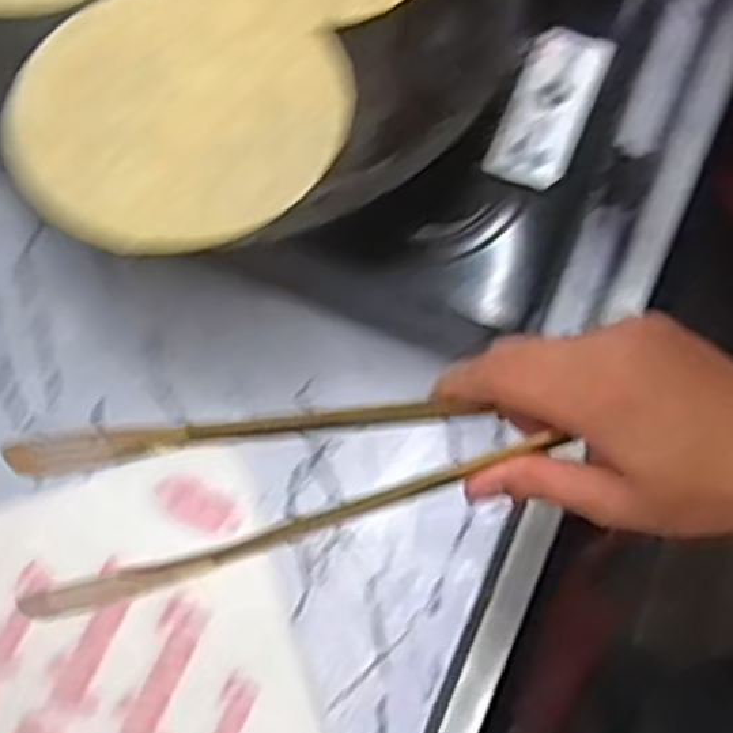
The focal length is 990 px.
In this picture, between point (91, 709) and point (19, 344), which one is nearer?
point (91, 709)

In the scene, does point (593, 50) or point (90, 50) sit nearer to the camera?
point (90, 50)

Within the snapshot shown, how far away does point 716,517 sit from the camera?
15.09 inches

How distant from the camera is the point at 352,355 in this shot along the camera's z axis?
1.957 ft

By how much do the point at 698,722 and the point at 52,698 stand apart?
0.333 m

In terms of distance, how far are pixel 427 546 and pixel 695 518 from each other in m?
0.211

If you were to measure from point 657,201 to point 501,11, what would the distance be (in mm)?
166

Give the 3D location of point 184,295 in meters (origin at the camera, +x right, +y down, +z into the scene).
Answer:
(-0.115, -0.045, 0.615)

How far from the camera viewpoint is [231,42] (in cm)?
53.3

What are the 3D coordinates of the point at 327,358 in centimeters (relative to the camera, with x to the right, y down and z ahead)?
(-2.5, -0.5, 60.0)

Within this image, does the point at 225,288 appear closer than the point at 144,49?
No

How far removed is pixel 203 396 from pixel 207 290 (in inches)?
2.67

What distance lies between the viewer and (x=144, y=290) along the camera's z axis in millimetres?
619

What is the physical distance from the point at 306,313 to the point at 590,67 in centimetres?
21.5

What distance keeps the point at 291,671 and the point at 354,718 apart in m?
0.042

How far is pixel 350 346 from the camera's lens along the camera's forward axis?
598 mm

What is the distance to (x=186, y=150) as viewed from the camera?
0.500 meters

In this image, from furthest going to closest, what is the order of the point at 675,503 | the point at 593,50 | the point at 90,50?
1. the point at 593,50
2. the point at 90,50
3. the point at 675,503

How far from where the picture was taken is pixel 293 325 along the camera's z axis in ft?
1.981

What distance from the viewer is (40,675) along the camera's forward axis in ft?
1.781

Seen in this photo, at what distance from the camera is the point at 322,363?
0.600m

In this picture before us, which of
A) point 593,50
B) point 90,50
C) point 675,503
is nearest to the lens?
point 675,503

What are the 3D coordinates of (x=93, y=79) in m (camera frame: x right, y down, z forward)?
(-0.145, -0.152, 0.512)
